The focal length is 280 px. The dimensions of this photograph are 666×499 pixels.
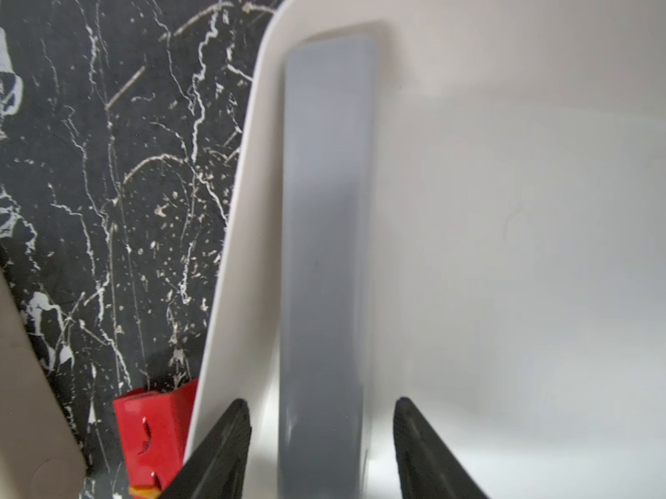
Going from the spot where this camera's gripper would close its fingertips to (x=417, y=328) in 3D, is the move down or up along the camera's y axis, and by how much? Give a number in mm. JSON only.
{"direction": "up", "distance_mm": 23}

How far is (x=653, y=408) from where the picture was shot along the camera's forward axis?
95mm

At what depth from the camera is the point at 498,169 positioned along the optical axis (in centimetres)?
10.3

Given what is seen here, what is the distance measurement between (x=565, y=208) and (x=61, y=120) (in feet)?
0.760

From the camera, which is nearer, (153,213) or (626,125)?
(626,125)

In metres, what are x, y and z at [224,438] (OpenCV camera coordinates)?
(-0.030, 0.049, 0.076)

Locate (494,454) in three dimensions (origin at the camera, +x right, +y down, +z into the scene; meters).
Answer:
(0.059, 0.071, 0.104)

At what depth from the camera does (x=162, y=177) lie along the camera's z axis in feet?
0.431

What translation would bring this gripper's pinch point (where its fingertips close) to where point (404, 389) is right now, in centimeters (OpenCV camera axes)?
(3.0, -0.1, 1.5)

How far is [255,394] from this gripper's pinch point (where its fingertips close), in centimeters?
3.1

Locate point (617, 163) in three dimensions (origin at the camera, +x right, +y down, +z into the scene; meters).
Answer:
(0.095, -0.027, 0.096)

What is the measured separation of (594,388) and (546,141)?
81 mm

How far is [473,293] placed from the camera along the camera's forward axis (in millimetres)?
105

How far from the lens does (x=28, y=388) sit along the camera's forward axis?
13.3 centimetres

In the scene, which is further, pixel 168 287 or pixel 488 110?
pixel 168 287

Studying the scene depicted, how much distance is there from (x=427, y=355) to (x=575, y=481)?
62 mm

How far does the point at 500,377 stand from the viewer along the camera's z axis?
0.340 feet

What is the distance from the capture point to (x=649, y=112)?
94mm

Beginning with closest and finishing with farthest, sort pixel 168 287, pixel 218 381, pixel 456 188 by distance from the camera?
pixel 218 381 < pixel 456 188 < pixel 168 287

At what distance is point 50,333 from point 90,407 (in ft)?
0.141

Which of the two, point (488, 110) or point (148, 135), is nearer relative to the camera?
point (488, 110)

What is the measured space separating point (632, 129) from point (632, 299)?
52 mm

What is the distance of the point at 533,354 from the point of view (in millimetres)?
102

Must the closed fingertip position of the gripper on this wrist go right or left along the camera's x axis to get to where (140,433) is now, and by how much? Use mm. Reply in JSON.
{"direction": "left", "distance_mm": 77}

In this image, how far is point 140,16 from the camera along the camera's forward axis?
0.133 m

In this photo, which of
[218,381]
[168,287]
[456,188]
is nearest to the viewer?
[218,381]

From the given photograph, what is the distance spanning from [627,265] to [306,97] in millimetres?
116
